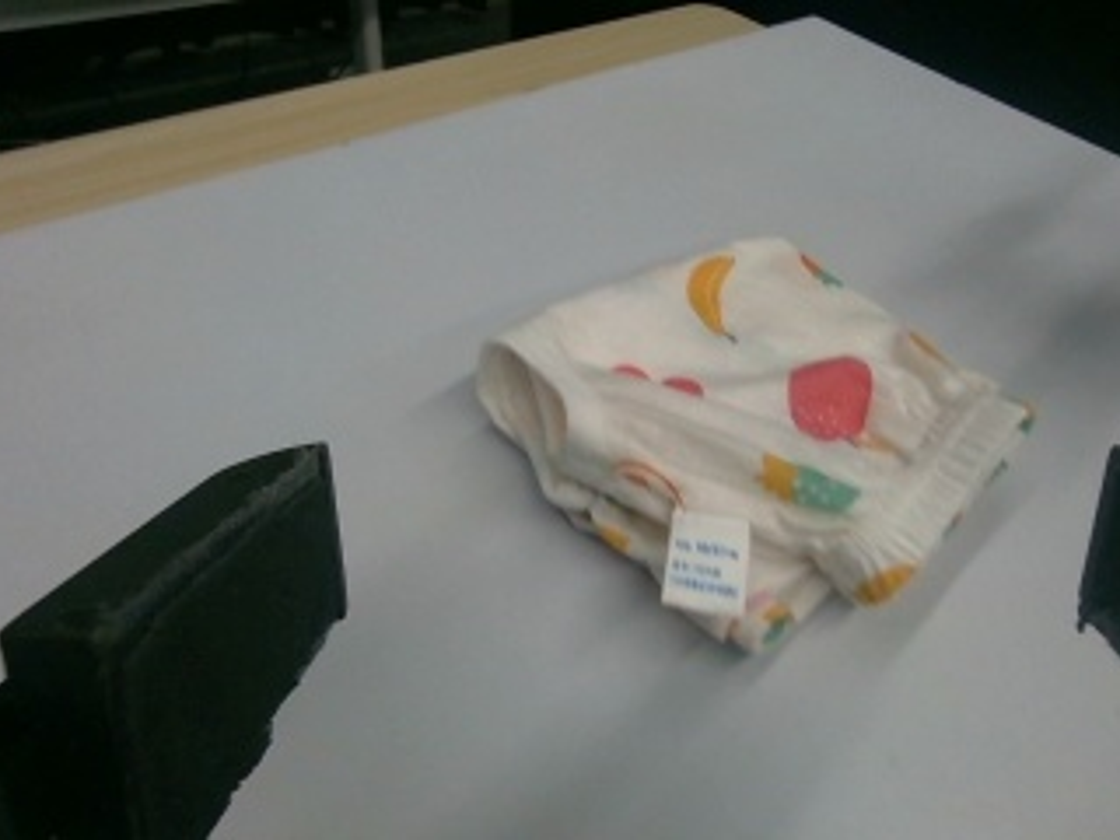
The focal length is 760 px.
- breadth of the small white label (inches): 0.8
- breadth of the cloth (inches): 5.3
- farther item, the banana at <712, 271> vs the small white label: banana
